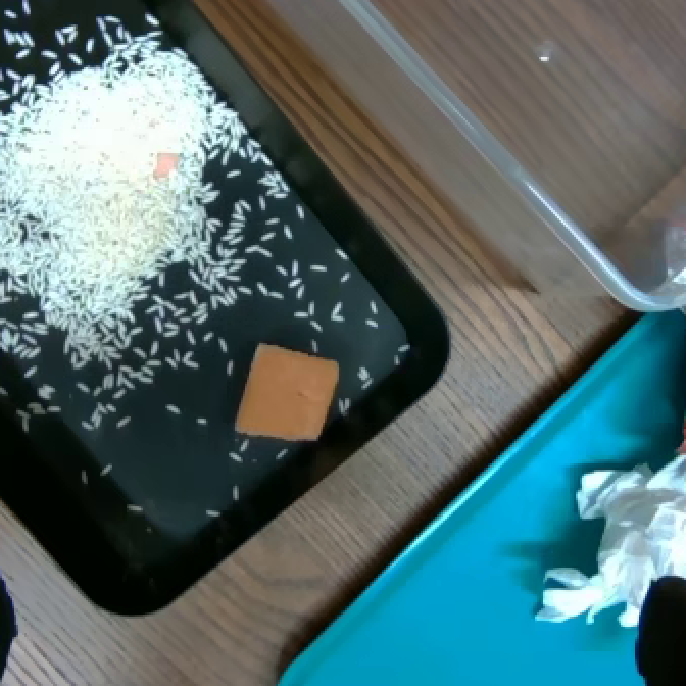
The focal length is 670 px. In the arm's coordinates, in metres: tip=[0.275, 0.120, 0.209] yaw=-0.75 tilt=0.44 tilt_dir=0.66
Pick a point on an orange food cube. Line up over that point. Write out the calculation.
Orange food cube: pixel (290, 386)
Spot straight below the gripper: (291, 434)
Error right in the image ≈ -0.001 m
Error up in the image ≈ 0.021 m
Image right, in the arm's axes = (cos(yaw), sin(yaw)) = (cos(-0.75), sin(-0.75)) = (0.732, -0.682)
Image up, in the arm's axes = (-sin(yaw), cos(yaw)) = (0.682, 0.732)
Move = error right · image right + error up · image up = -0.001 · (0.732, -0.682) + 0.021 · (0.682, 0.732) = (0.014, 0.016) m
Target = tip + move = (0.275, 0.120) + (0.014, 0.016) = (0.289, 0.136) m
Length of the move = √(0.014² + 0.016²) = 0.021 m
Already lined up (within 0.02 m)? 0.021 ≥ 0.02, so no
